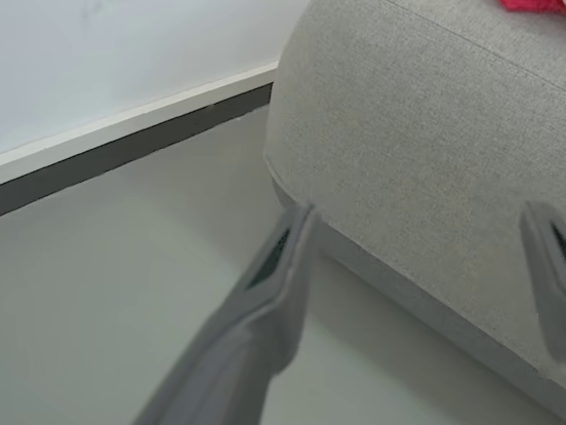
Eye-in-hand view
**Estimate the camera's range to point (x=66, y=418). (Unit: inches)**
Roughly 18.1in

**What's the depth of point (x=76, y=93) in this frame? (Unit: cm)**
Roughly 58.5cm

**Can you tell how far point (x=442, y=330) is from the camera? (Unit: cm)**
Roughly 48.0cm

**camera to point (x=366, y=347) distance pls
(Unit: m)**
Roughly 0.533m

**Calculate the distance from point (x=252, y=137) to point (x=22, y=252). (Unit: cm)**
Roughly 32.1cm

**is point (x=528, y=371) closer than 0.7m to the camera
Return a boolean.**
True

